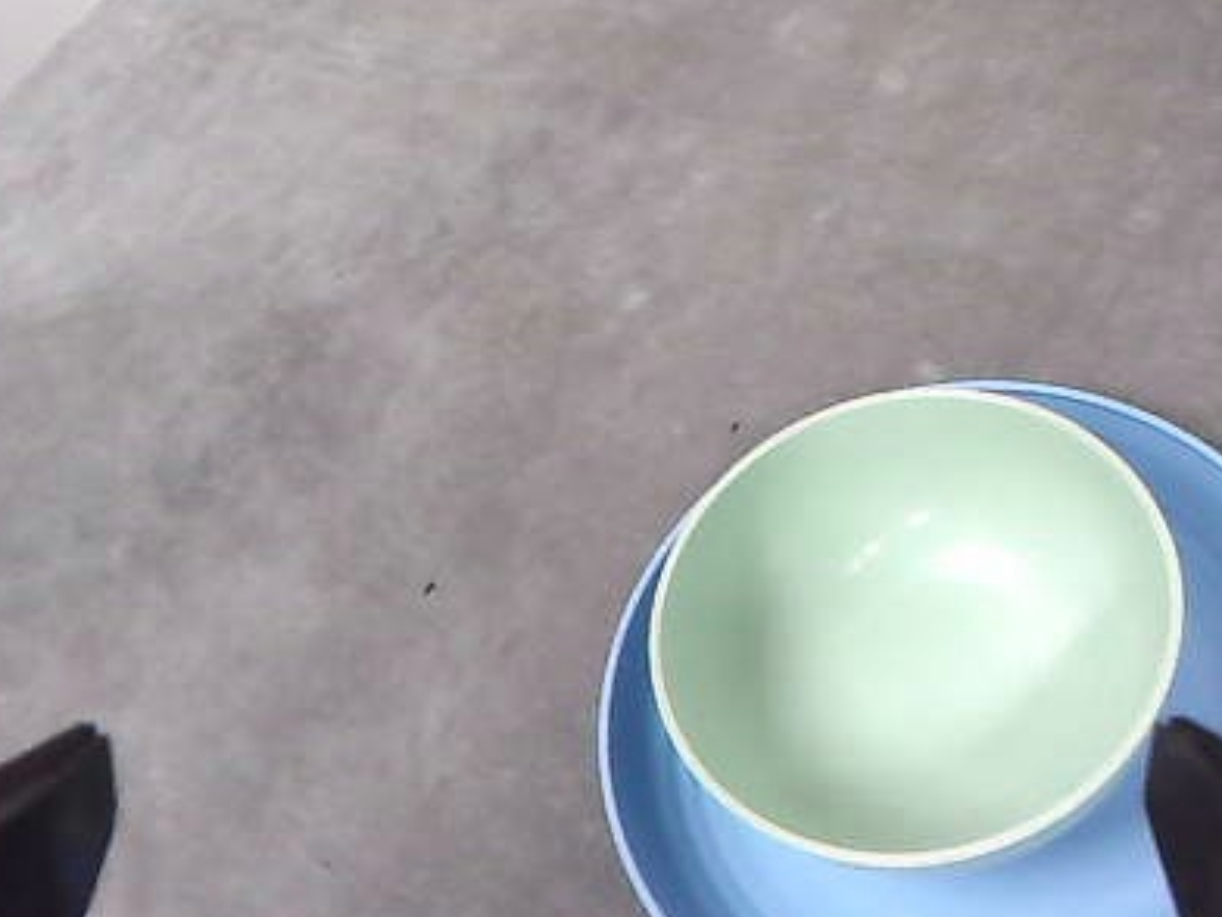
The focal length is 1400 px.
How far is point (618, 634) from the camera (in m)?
0.453
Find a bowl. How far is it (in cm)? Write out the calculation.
Pixel: (921, 606)
Edges: (882, 866), (951, 387)
Size in pixels = sqrt((951 - 882)^2 + (866 - 387)^2) = 484 px
Real size ≈ 13.0 cm
Depth = focal length * real size / size in pixels = 1400 * 13.0 / 484 = 37.6 cm
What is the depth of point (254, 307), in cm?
61.4
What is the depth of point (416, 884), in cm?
42.9
